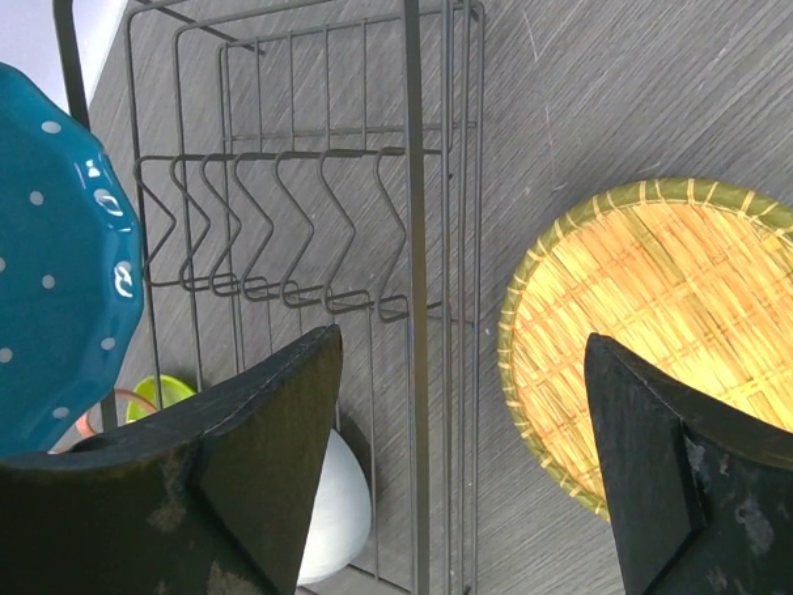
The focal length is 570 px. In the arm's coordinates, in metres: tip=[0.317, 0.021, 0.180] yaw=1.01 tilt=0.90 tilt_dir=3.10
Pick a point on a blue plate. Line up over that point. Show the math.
Blue plate: pixel (4, 255)
Spot straight below the gripper: (632, 282)
Error right in the picture: about -0.272 m
Error up in the picture: about 0.010 m
Picture right, in the arm's axes = (cos(yaw), sin(yaw)) = (cos(1.01), sin(1.01)) = (0.532, 0.847)
Picture up, in the arm's axes = (-sin(yaw), cos(yaw)) = (-0.847, 0.532)
Move = error right * picture right + error up * picture up = -0.272 * (0.532, 0.847) + 0.010 * (-0.847, 0.532) = (-0.153, -0.225) m
Goal = tip + move = (0.317, 0.021) + (-0.153, -0.225) = (0.164, -0.204) m
Distance to move = sqrt((-0.153)^2 + (-0.225)^2) = 0.272 m
Lined up before moving (within 0.02 m)? 0.272 >= 0.02, so no
